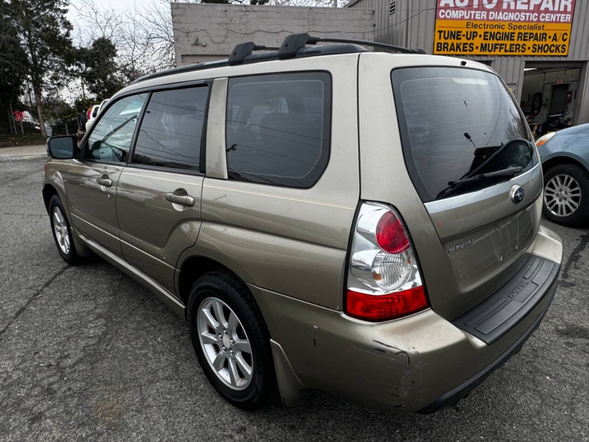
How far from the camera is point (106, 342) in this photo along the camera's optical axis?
287 centimetres

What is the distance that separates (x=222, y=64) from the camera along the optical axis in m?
2.25

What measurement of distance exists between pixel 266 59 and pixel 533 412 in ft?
7.51

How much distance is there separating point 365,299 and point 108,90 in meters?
23.8

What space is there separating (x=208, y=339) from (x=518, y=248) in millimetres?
1734

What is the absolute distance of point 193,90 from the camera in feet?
7.81

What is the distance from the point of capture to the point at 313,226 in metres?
1.61

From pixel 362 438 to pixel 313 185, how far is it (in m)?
1.29

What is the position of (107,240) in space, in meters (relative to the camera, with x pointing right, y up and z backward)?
(-1.50, -0.15, -3.25)

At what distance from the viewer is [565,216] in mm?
5008

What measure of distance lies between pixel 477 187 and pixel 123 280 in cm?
330

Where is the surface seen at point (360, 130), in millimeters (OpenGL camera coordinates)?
(259, 352, -1576)

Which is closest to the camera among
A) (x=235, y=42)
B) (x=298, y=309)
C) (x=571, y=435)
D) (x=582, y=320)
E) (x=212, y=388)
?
(x=298, y=309)

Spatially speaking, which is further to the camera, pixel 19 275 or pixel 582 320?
pixel 19 275

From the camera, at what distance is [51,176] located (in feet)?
13.4

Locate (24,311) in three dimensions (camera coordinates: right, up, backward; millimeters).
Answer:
(-2216, -745, -3322)

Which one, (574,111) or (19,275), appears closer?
(19,275)

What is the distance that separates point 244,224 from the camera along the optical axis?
1.88 metres

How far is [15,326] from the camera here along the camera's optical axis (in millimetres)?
3104

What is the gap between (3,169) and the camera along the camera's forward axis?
38.6ft

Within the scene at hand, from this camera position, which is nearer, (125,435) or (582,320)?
(125,435)

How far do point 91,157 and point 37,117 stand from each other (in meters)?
25.2

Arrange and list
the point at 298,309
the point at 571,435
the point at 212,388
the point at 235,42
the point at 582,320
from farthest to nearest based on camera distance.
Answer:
the point at 235,42, the point at 582,320, the point at 212,388, the point at 571,435, the point at 298,309
